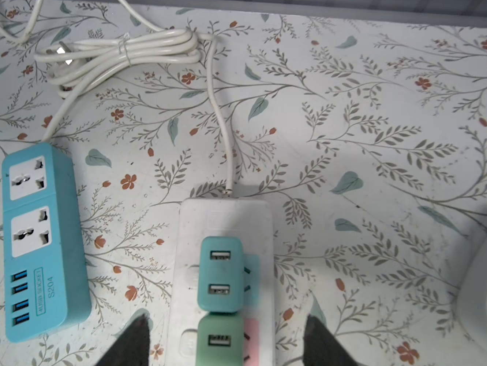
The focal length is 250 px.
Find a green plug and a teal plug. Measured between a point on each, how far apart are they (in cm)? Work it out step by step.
Green plug: pixel (219, 360), depth ≈ 13.2 cm
Teal plug: pixel (219, 276), depth ≈ 14.5 cm
Difference across the image ≈ 3.8 cm
Depth difference = 14.5 - 13.2 = 1.3 cm
Distance = sqrt(difference across the image^2 + depth difference^2) = sqrt(3.8^2 + 1.3^2) = 4.0 cm
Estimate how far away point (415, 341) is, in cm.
19.2
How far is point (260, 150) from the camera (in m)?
0.255
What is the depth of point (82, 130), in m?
0.278
